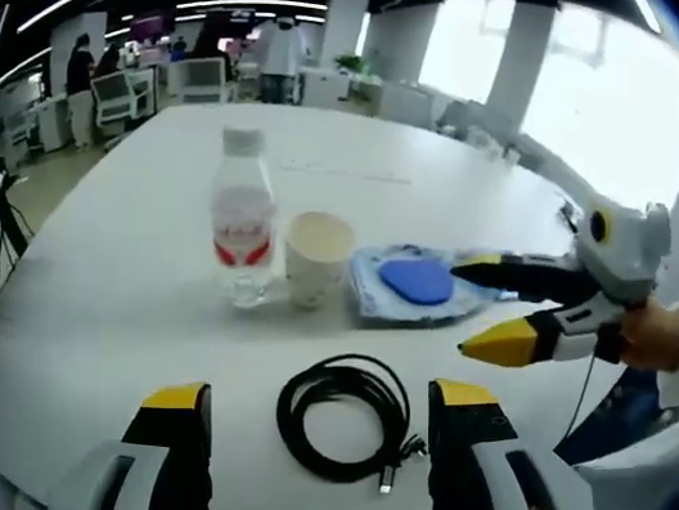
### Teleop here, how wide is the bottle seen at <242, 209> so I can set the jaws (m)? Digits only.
0.05

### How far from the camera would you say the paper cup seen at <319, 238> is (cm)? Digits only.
25

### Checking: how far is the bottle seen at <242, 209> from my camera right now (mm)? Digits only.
190

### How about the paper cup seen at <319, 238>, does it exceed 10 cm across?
No

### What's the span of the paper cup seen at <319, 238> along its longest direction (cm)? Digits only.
9

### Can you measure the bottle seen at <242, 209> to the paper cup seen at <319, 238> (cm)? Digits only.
8

